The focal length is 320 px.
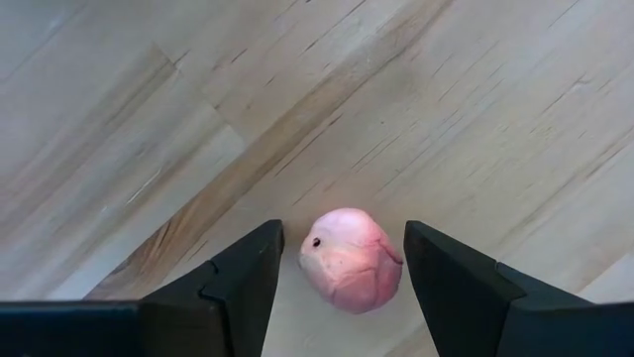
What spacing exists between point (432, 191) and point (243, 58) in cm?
7.4

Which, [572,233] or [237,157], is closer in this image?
[237,157]

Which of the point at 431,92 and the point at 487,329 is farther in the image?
the point at 431,92

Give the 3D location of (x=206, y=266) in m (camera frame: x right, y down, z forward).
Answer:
(-0.025, 0.018, 0.070)

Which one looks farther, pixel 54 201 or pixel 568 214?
pixel 568 214

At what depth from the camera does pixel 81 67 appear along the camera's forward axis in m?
0.09

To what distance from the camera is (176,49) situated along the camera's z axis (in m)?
0.09

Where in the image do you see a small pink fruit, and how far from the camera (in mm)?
(351, 260), 89 mm

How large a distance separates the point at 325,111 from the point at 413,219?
48 millimetres

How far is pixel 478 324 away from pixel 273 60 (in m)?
0.09

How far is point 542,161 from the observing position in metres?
0.11

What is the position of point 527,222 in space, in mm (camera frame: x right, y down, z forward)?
(76, 15, 117)

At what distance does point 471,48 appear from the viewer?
0.333 feet

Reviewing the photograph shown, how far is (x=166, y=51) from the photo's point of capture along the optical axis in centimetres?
9.0

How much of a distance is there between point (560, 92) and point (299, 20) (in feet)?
0.30

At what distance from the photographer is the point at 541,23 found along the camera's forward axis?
10.3cm

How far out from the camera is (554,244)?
0.12 metres

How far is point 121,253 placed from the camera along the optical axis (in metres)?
0.10
